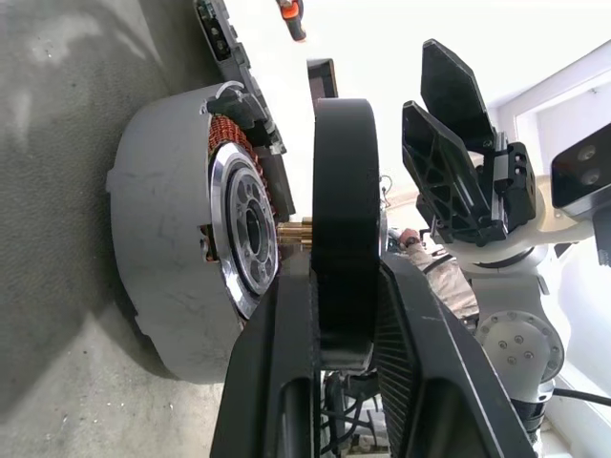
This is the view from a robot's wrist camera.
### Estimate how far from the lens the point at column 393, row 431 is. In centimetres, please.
Approx. 7.1 centimetres.

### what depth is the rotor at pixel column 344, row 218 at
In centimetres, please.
Approx. 8.5 centimetres.

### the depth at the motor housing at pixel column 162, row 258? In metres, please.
Approx. 0.095 metres.

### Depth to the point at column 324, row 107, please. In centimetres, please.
Approx. 10.0 centimetres.

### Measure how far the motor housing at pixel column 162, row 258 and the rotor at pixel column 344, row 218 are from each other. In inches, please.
Approx. 1.9 inches.

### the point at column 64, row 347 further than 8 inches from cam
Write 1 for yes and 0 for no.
0

